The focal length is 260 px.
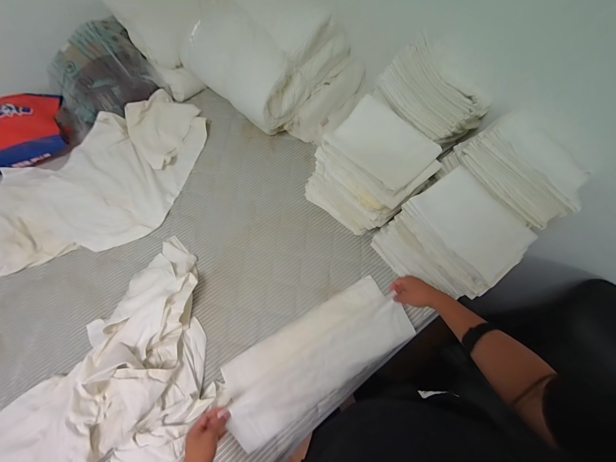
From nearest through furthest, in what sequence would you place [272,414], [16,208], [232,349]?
[272,414] → [232,349] → [16,208]

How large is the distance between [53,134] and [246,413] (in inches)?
49.14

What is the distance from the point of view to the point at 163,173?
1073mm

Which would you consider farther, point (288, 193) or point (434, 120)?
point (288, 193)

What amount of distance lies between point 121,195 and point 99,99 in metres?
0.423

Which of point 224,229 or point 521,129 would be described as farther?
point 224,229

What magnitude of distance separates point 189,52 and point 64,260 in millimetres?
888

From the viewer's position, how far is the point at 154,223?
97.3 cm

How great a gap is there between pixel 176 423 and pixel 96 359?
28.6 cm

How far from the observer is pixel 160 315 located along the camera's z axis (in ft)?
2.445

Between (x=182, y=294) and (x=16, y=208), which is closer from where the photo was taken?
(x=182, y=294)

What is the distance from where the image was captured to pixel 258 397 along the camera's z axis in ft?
2.130

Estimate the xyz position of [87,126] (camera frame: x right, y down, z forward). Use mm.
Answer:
(-919, -436, 1087)

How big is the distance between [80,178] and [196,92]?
1.954 ft

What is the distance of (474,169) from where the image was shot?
2.270 ft

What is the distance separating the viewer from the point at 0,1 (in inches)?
52.46

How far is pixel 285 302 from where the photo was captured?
866 mm

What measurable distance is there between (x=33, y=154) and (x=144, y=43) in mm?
619

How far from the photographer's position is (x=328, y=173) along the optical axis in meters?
0.798

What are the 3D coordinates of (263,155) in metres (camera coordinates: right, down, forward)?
(-0.182, -0.310, 1.077)

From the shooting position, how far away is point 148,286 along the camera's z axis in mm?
802

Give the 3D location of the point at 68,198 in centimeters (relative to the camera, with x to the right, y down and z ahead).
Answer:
(-91.4, -12.4, 99.8)

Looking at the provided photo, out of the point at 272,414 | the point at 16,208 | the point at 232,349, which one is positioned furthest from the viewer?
the point at 16,208
